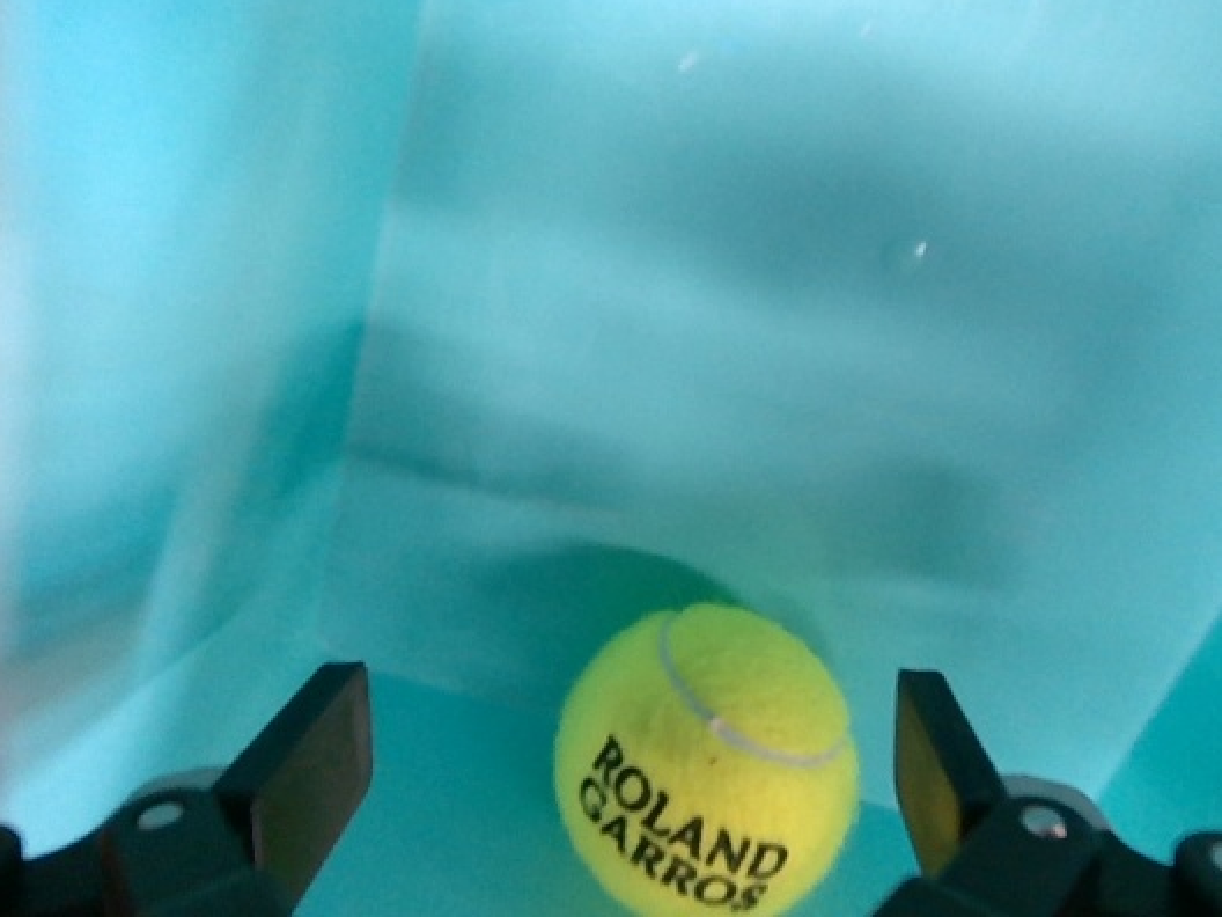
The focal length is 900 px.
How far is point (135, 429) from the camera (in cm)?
13.3
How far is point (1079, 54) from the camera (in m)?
0.184
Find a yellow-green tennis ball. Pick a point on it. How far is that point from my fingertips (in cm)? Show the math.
Where the fingertips would meet: at (641, 691), depth ~ 16.4 cm
Yellow-green tennis ball: at (707, 765), depth ~ 17.9 cm
Forward = object depth - fingertip depth = 17.9 - 16.4 = 1.5 cm
Right of the fingertips ~ 1.2 cm
Down from the fingertips ~ 2.1 cm
Total distance = sqrt(forward**2 + right**2 + down**2) = sqrt(1.5**2 + 1.2**2 + 2.1**2) = 2.8 cm
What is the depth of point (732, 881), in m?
0.178
